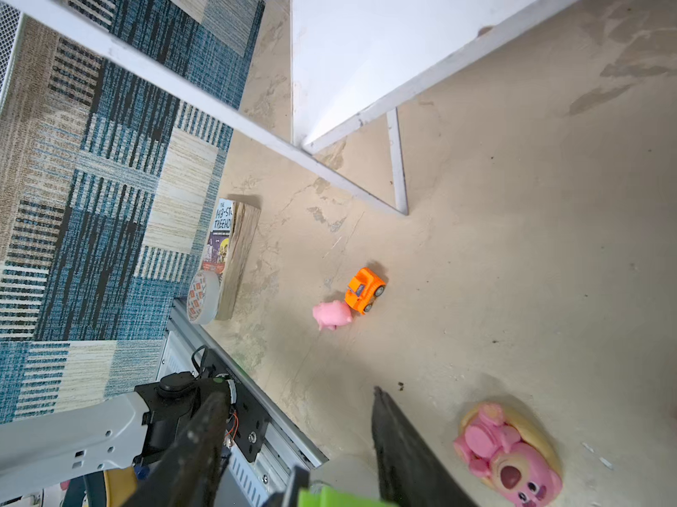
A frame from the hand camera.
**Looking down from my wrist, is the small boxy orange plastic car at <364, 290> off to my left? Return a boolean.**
False

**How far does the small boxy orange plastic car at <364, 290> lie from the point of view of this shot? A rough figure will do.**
About 30 cm from the camera.

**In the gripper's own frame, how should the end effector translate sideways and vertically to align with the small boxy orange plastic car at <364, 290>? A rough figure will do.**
Move the gripper 7 cm to the right and 9 cm down.

